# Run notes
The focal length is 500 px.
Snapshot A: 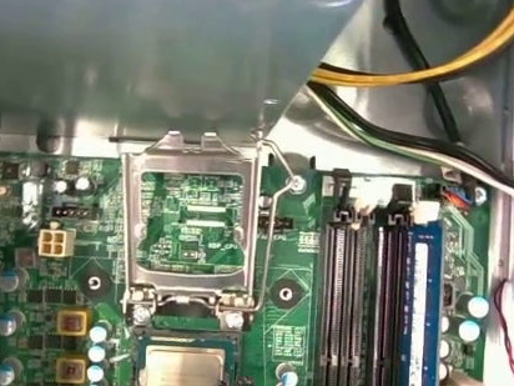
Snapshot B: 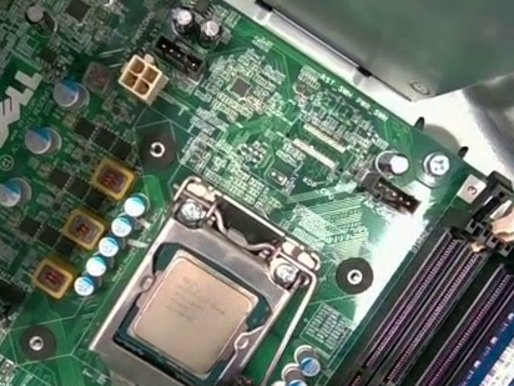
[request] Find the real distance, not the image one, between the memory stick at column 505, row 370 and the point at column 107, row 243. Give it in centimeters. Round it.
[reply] 12
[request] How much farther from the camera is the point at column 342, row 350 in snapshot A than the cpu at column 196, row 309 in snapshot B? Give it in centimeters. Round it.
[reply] 4
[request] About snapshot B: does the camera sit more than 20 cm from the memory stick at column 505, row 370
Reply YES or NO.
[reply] NO
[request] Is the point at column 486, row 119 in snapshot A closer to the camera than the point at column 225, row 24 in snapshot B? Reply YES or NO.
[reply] NO
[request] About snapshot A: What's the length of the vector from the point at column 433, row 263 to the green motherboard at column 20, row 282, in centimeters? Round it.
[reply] 15
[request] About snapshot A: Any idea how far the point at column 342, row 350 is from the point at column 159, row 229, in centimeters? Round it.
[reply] 8
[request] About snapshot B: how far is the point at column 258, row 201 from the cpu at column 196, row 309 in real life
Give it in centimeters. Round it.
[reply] 4
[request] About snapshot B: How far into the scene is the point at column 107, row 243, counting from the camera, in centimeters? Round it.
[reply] 15
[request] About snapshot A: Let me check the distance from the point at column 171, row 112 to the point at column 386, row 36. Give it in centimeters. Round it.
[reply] 12
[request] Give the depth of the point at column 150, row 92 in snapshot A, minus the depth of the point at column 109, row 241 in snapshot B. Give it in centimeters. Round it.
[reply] -2
